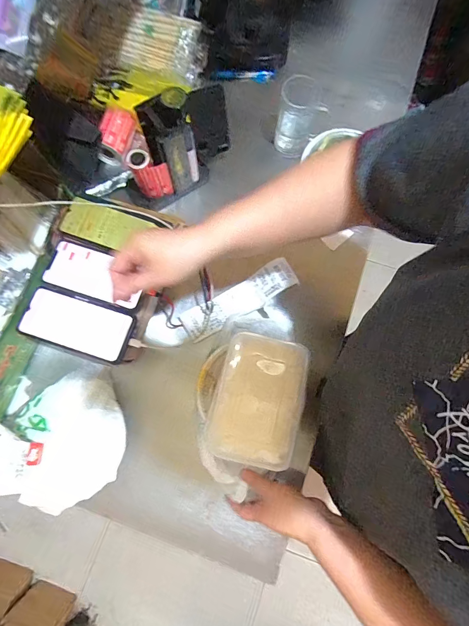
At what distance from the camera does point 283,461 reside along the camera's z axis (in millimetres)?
423

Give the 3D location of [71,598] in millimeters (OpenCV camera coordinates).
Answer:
(-529, 924, 1066)

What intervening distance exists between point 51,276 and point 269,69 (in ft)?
2.12

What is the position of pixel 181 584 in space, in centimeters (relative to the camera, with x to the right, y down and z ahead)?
(-18.8, 97.0, 117.6)

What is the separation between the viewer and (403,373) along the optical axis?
0.28m

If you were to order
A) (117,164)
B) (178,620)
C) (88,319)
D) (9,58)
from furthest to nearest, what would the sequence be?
(178,620), (117,164), (88,319), (9,58)

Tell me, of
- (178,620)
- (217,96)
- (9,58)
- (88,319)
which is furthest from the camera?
(178,620)

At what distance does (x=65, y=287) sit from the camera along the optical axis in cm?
49.1

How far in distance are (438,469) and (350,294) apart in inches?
19.51

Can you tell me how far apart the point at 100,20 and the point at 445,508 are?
0.96 m

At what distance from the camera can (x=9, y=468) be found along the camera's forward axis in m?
0.41

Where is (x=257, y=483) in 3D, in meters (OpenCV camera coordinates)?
(0.032, 0.233, 0.449)

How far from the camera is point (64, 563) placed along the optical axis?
119.8cm

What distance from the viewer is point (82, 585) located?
1124mm

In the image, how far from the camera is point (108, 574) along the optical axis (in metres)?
1.15

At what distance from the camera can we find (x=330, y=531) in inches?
15.30

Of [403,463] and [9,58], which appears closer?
[403,463]

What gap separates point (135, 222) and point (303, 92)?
0.45 metres

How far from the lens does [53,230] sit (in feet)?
1.69

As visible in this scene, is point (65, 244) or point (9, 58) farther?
point (65, 244)

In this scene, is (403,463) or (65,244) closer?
(403,463)

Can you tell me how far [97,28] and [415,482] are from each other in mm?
934

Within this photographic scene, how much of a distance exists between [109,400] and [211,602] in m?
1.11
